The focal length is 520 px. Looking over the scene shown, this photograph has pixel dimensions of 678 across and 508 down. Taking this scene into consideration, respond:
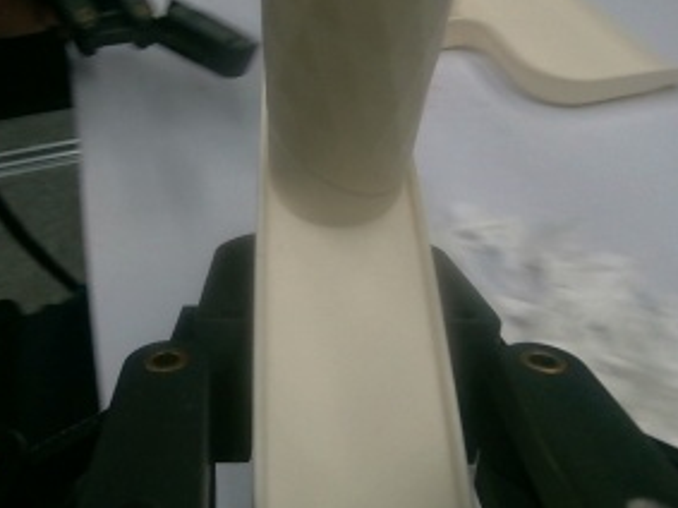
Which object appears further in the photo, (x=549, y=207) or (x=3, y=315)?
(x=3, y=315)

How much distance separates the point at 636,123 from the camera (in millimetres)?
305

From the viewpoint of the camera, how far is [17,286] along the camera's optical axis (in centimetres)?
101.6

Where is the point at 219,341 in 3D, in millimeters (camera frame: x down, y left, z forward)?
(14, 19, 79)

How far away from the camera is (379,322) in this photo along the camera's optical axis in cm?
8.1

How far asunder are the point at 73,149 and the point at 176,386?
54.97 inches

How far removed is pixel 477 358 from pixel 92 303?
0.18 m

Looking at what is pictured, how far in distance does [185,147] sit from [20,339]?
5.67 inches

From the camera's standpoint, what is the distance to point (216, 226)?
9.37 inches

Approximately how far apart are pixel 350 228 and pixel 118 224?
17.8 centimetres

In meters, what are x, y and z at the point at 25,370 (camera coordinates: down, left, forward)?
(0.061, 0.165, 0.257)

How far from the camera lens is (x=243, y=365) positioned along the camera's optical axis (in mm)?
78

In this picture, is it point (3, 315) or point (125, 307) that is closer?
point (125, 307)

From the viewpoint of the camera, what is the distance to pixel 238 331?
0.08 meters

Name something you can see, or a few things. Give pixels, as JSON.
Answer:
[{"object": "handle", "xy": [353, 85]}]

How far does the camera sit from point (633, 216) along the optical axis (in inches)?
10.25

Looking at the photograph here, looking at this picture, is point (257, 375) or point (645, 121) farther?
point (645, 121)

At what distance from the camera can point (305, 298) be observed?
0.08 meters
